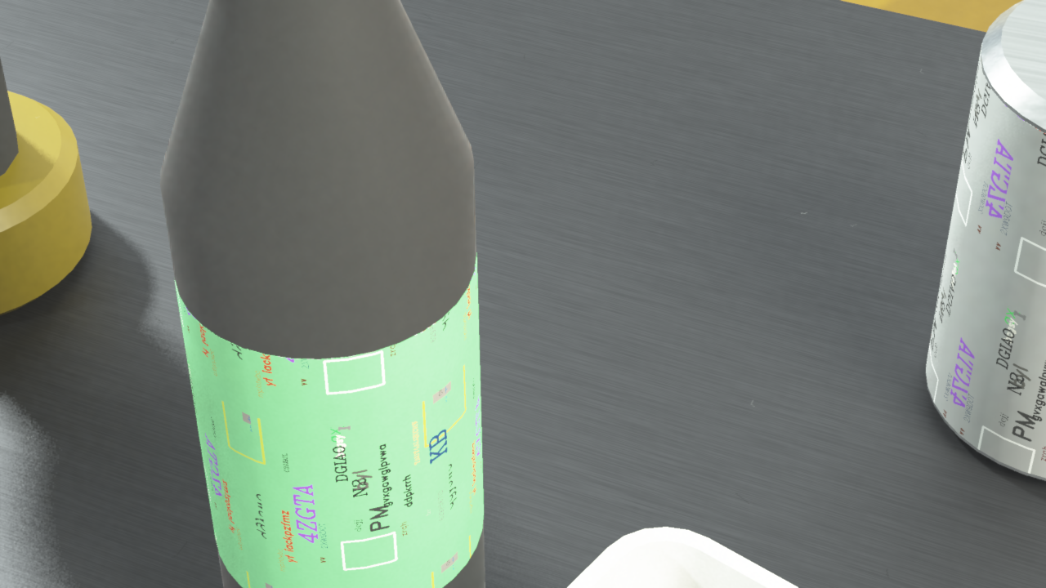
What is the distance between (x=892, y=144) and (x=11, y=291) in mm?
272

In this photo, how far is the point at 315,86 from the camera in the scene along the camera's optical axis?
1.116 feet

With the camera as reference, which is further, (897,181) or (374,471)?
(897,181)

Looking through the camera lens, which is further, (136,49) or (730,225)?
(136,49)

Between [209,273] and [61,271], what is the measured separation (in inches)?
8.22

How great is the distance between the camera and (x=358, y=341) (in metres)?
0.365

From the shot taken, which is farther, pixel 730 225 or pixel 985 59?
pixel 730 225

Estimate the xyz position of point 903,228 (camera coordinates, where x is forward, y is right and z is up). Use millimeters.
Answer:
(580, 113, 20)

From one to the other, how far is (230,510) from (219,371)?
0.042 metres

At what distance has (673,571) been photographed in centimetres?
42.3

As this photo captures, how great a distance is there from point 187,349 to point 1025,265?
0.199 m

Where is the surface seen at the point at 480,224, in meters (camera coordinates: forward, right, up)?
(0.583, -0.013, 0.021)

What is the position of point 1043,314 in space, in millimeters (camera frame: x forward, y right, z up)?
(464, 124, -5)

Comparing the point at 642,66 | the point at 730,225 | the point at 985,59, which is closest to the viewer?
the point at 985,59

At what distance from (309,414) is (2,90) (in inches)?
8.13

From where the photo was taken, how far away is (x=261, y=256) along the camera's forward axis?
352 mm

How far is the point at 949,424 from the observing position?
51.0 centimetres

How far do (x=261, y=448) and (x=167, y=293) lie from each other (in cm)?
18.4

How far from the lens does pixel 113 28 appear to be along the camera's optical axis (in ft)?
2.185

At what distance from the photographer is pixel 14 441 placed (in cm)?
51.4

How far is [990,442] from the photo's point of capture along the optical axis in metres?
0.498

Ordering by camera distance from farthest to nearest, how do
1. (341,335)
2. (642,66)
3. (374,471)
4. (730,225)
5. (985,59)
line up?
(642,66), (730,225), (985,59), (374,471), (341,335)

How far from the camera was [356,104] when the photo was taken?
1.127ft
